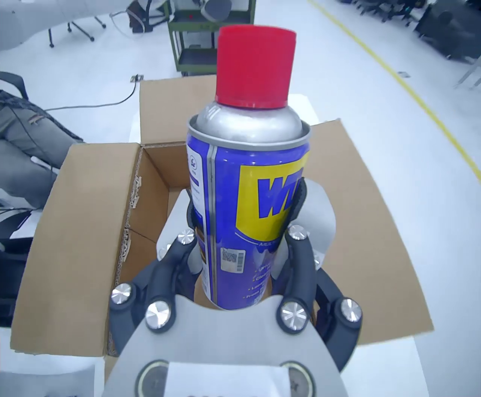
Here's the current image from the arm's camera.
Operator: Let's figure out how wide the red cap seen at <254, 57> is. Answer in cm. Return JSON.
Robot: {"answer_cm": 3.0}
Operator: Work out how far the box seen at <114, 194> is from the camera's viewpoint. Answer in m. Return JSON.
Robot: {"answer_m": 0.263}
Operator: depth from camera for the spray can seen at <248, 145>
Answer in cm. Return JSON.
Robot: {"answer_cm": 6.7}
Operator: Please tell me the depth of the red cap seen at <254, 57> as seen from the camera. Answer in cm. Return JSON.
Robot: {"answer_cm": 6.3}
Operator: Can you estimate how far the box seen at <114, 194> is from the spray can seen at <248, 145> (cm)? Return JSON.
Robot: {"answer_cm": 26.8}
